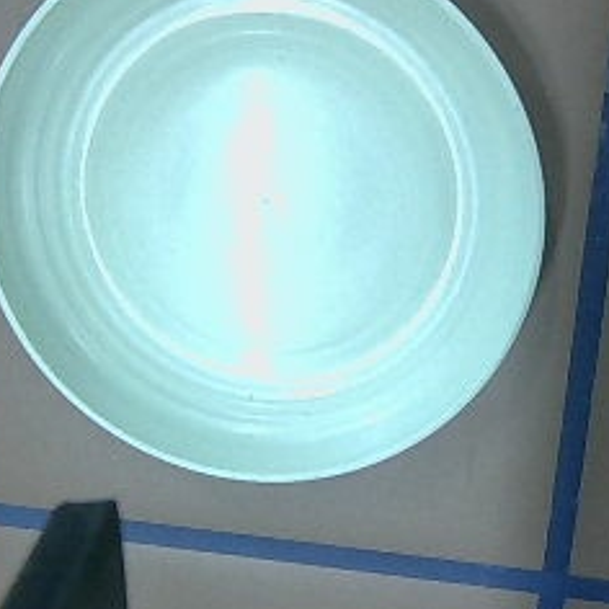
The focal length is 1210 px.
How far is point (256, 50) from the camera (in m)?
0.414
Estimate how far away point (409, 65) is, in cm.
40.7
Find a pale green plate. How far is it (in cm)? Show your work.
Position in the image: (259, 176)
Edges: (0, 69), (517, 328)
Span in the image = sqrt((517 - 0)**2 + (328 - 69)**2) = 578 px
True span ~ 19.7 cm
Depth = focal length * true span / span in the image = 1210 * 19.7 / 578 = 41.2 cm
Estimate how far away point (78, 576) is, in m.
0.124
